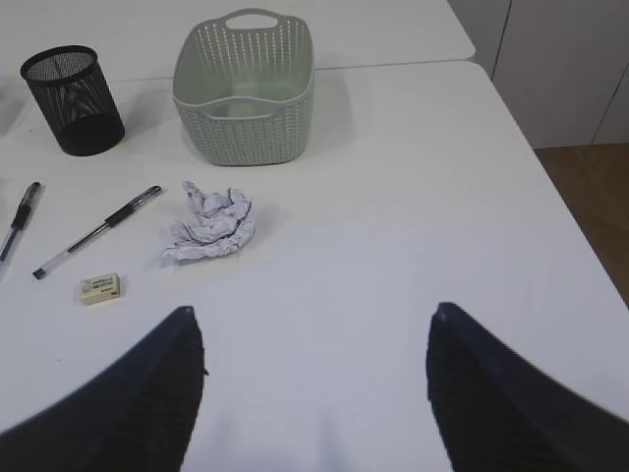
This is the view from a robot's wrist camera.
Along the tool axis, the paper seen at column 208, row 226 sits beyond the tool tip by 12.9 in.
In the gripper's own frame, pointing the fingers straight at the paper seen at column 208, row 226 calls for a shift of 3.7 in to the left and 5.1 in down.
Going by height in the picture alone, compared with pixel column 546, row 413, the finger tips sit higher.
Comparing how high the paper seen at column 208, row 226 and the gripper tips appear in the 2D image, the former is higher.
